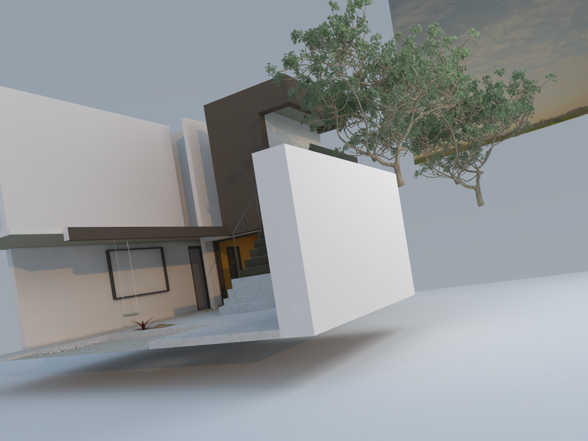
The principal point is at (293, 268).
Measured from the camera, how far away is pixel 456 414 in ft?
14.5

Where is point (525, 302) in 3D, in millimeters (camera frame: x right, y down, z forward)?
(4962, 738, 10858)

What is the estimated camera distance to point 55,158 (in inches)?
477

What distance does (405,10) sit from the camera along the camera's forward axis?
23.5 meters

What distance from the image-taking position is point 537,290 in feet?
42.2

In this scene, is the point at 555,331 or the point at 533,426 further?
the point at 555,331

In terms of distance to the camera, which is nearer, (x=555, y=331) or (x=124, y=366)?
(x=555, y=331)

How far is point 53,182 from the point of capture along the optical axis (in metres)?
12.0

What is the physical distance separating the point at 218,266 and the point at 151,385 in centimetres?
762

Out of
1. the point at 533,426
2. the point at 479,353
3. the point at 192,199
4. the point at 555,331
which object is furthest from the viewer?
the point at 192,199

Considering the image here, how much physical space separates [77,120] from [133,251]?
3600 mm

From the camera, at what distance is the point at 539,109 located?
20.1 metres

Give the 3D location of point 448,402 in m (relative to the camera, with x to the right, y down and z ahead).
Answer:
(1.45, 1.27, 4.78)

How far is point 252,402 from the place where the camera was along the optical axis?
5.99 metres

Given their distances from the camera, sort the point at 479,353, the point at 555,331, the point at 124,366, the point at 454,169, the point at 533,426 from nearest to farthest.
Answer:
the point at 533,426, the point at 479,353, the point at 555,331, the point at 124,366, the point at 454,169

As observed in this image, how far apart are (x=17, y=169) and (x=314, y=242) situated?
820 centimetres

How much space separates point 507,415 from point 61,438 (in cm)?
469

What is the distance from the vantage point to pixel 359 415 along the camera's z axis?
482 centimetres

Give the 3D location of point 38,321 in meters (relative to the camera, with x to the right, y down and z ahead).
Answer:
(-5.63, 1.17, 11.18)

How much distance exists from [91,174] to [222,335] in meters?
8.11

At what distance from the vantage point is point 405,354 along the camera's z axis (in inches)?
292

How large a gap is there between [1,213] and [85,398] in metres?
5.39

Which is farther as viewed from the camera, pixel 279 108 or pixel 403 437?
pixel 279 108
